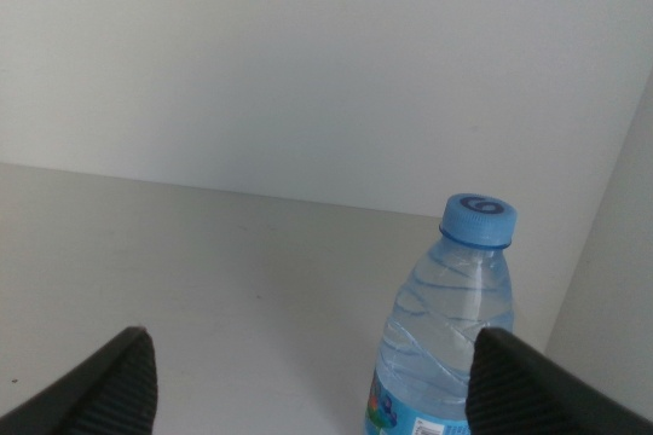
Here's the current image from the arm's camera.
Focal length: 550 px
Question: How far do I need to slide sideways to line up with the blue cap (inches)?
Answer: 3.0 inches to the right

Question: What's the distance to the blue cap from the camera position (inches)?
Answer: 9.3 inches

